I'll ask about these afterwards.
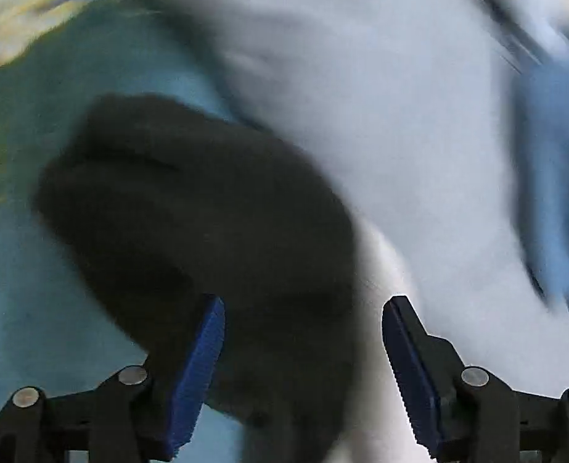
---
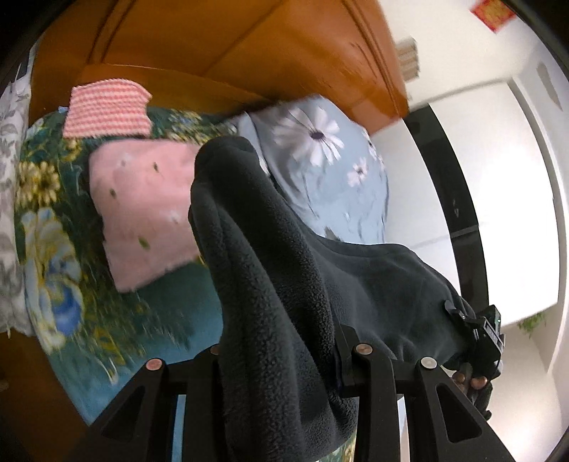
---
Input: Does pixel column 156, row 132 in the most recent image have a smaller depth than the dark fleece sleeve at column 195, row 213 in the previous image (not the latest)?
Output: no
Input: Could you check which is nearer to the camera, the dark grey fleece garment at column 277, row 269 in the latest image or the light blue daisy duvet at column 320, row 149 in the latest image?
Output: the dark grey fleece garment
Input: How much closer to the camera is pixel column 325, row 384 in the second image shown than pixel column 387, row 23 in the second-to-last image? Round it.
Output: 7 cm
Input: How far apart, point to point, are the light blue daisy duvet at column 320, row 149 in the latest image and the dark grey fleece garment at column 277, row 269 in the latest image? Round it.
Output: roughly 59 cm
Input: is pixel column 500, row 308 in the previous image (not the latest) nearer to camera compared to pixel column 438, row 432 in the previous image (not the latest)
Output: no
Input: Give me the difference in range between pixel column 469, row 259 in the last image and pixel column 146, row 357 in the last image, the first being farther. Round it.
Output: roughly 115 cm
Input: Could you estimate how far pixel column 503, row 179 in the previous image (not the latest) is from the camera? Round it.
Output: roughly 16 cm
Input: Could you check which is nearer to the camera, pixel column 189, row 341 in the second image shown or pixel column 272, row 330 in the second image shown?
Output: pixel column 272, row 330 in the second image shown
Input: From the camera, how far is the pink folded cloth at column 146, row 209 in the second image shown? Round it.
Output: roughly 33 cm
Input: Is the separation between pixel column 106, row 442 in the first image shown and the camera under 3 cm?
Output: no
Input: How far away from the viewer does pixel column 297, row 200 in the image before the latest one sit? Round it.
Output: roughly 15 cm
